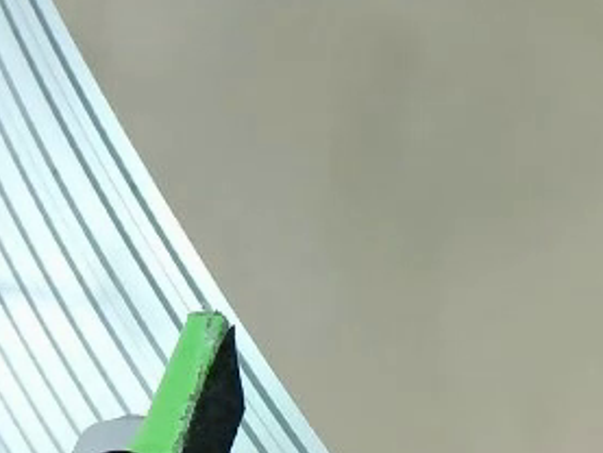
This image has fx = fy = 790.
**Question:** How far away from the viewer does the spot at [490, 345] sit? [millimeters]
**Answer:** About 447 millimeters

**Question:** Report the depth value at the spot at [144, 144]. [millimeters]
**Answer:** About 504 millimeters

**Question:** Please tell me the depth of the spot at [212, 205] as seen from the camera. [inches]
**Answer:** About 19.4 inches

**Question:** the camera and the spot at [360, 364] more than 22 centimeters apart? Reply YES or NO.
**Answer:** YES

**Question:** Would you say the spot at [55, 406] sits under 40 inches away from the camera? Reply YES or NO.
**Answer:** YES

